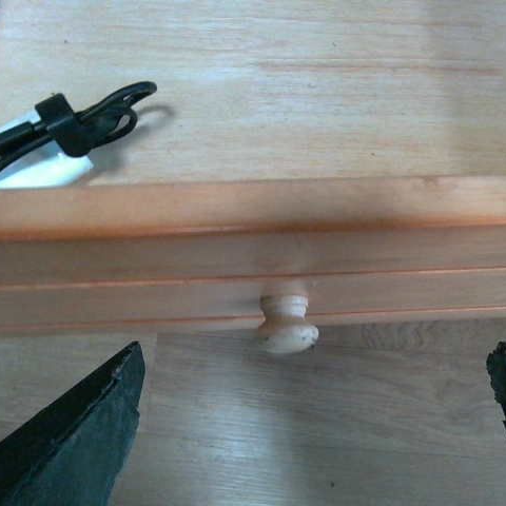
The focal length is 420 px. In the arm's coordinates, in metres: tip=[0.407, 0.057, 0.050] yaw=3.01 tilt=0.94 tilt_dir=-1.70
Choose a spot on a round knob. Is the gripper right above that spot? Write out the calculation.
Round knob: at (288, 322)
Going straight down, the gripper lands at: (283, 421)
Error right in the picture ≈ -0.004 m
Error up in the picture ≈ 0.021 m
Picture right, in the arm's axes = (cos(yaw), sin(yaw)) = (cos(3.01), sin(3.01)) = (-0.991, 0.131)
Picture up, in the arm's axes = (-sin(yaw), cos(yaw)) = (-0.131, -0.991)
Move = error right * picture right + error up * picture up = -0.004 * (-0.991, 0.131) + 0.021 * (-0.131, -0.991) = (0.001, -0.021) m
Goal = tip + move = (0.407, 0.057) + (0.001, -0.021) = (0.408, 0.036) m
Length of the move = sqrt(0.001^2 + (-0.021)^2) = 0.021 m
Lined up (within 0.02 m)? 0.021 >= 0.02, so no
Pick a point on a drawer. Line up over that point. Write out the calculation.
Drawer: at (275, 265)
Going straight down, the gripper lands at: (283, 421)
Error right in the picture ≈ -0.009 m
Error up in the picture ≈ 0.028 m
Picture right, in the arm's axes = (cos(yaw), sin(yaw)) = (cos(3.01), sin(3.01)) = (-0.991, 0.131)
Picture up, in the arm's axes = (-sin(yaw), cos(yaw)) = (-0.131, -0.991)
Move = error right * picture right + error up * picture up = -0.009 * (-0.991, 0.131) + 0.028 * (-0.131, -0.991) = (0.005, -0.029) m
Goal = tip + move = (0.407, 0.057) + (0.005, -0.029) = (0.412, 0.028) m
Length of the move = sqrt(0.005^2 + (-0.029)^2) = 0.029 m
Lined up already (within 0.02 m)? 0.029 >= 0.02, so no
